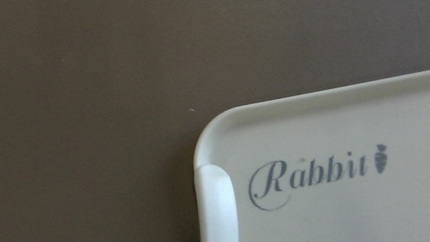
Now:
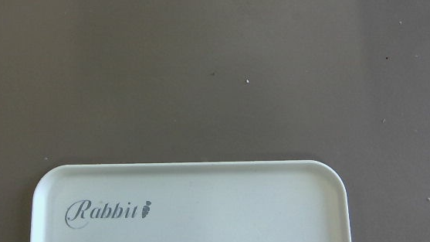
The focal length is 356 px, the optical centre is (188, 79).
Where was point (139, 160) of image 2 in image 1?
[344, 85]
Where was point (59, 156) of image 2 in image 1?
[214, 101]
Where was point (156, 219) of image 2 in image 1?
[402, 170]
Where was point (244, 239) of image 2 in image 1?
out of view
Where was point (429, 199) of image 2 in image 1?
out of view
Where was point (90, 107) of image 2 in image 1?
[244, 22]
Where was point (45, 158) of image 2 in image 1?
[192, 108]
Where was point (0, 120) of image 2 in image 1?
[106, 64]
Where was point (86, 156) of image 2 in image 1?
[258, 94]
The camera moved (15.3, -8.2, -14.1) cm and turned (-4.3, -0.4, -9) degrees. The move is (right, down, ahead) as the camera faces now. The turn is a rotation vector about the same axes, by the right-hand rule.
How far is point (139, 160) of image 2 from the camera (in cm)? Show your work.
Match in image 1: (344, 85)
Lens distortion: small
Without the rotation = (344, 85) rotated by (4.3, 0.4, 9) degrees = (346, 83)
Disparity in x = 346 − 139 = 207 px
Pixels from centre = 346 − 188 = 158 px
Depth = (focal length × move right − pixels from centre × move ahead) ÷ disparity = (356 × 15.3 − 158 × (-14.1)) ÷ 207 = (5446.8 − (-2227.8)) ÷ 207 = 7674.6 ÷ 207 = 37.1 cm
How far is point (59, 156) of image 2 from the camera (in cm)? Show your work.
Match in image 1: (214, 101)
Lens distortion: small
Without the rotation = (214, 101) rotated by (4.3, 0.4, 9) degrees = (215, 78)
Disparity in x = 215 − 59 = 156 px
Pixels from centre = 215 − 188 = 27 px
Depth = (focal length × move right − pixels from centre × move ahead) ÷ disparity = (356 × 15.3 − 27 × (-14.1)) ÷ 156 = (5446.8 − (-380.7)) ÷ 156 = 5827.5 ÷ 156 = 37.4 cm
